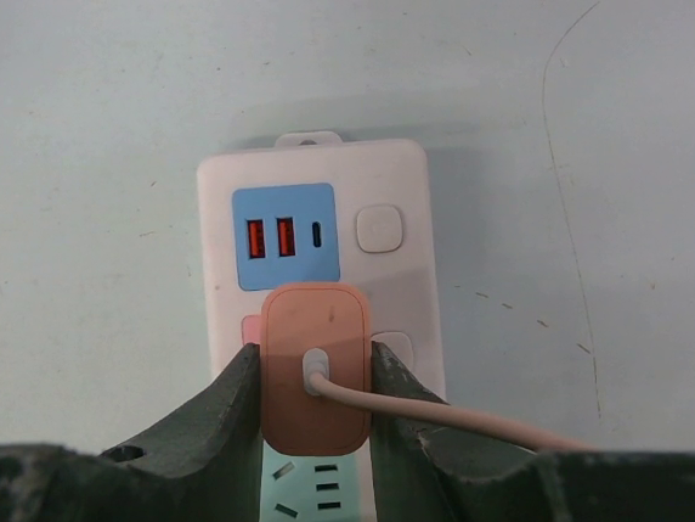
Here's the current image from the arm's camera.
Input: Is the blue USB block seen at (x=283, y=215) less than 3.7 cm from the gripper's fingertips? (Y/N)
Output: N.
